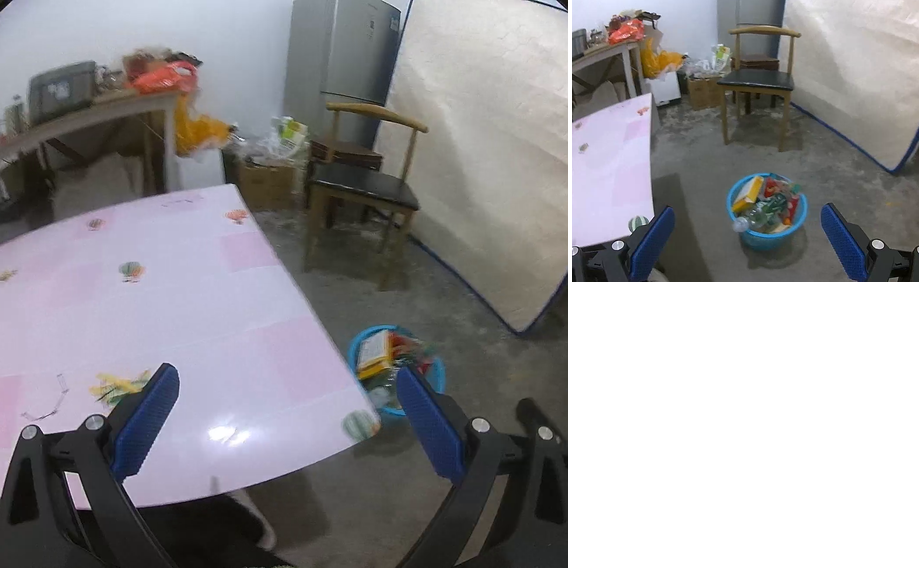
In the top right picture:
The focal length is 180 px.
Question: Find the depth of the spot at pixel [860, 65].
A. 74.3 inches B. 18.8 inches C. 9.5 inches D. 37.4 inches
Answer: D

Question: Compute the depth of the blue bin @ [767, 236] in camera coordinates.
A. 27.6 inches B. 7.0 inches C. 17.5 inches D. 11.0 inches
Answer: C

Question: Depth reading at the spot at pixel [887, 228]?
A. 22.8 inches B. 166.0 inches C. 44.2 inches D. 85.7 inches
Answer: A

Question: Find the real distance, not the image one, between the protruding bottle @ [743, 223] and the blue bin @ [767, 236].
A. 3.4 inches B. 5.7 inches C. 9.8 inches D. 2.0 inches
Answer: A

Question: The spot at pixel [757, 67] is further than the protruding bottle @ [743, 223] by how much?
A. 34.8 inches B. 15.8 inches
Answer: A

Question: Need depth of the spot at pixel [691, 173] from the camera.
A. 36.3 inches B. 16.6 inches
Answer: A

